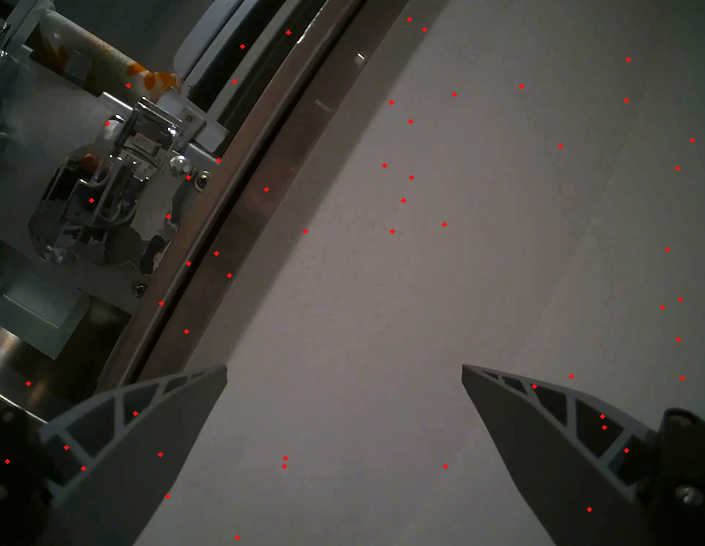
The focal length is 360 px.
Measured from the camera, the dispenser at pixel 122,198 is 6.6 in away.
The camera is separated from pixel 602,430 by 2.7 in.
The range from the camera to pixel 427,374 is 11.5 in.
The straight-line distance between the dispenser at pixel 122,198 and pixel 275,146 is 3.9 in.
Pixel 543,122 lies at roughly 11.4 in from the camera.
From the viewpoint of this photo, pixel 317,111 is 9.3 in away.
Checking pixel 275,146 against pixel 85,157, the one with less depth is pixel 85,157.
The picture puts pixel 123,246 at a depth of 6.9 in.
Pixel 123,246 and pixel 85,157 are 1.9 in apart.
